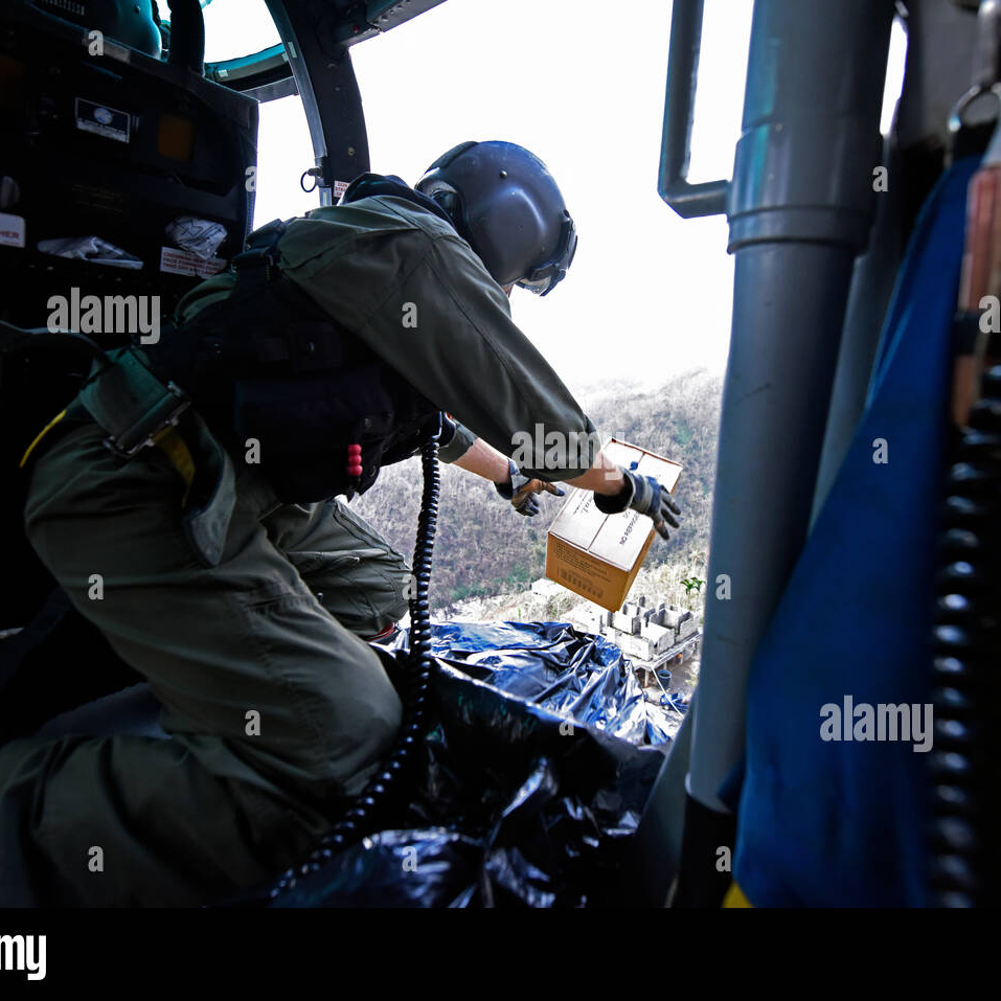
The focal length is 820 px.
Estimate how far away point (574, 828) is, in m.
0.963
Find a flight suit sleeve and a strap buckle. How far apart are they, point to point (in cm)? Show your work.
Flight suit sleeve: at (460, 348), depth ≈ 118.7 cm
Strap buckle: at (150, 424), depth ≈ 110.3 cm
Gap across the image ≈ 42.4 cm
Depth gap = 118.7 - 110.3 = 8.4 cm
Straight-line distance = sqrt(gap across the image^2 + depth gap^2) = sqrt(42.4^2 + 8.4^2) = 43.2 cm
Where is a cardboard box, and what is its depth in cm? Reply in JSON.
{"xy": [605, 536], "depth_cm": 175.4}
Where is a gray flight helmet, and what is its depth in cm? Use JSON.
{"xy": [505, 211], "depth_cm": 140.4}
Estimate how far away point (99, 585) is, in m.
1.111
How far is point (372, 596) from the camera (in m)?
1.702
